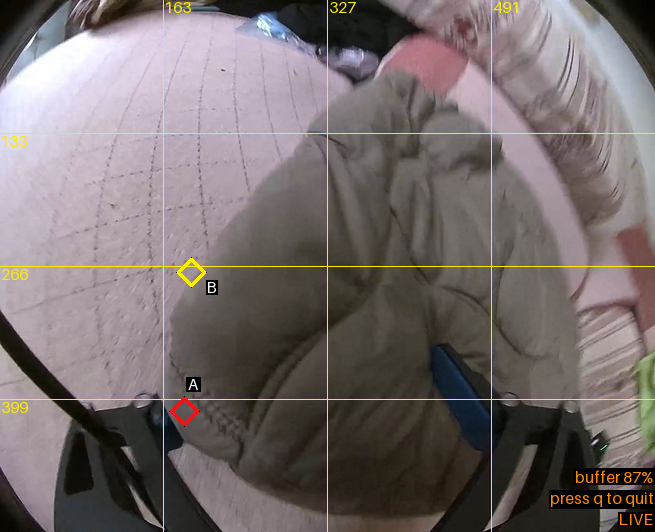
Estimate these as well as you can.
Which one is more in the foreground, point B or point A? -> I'd say point A.
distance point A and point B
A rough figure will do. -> I'd say 0.08 m.
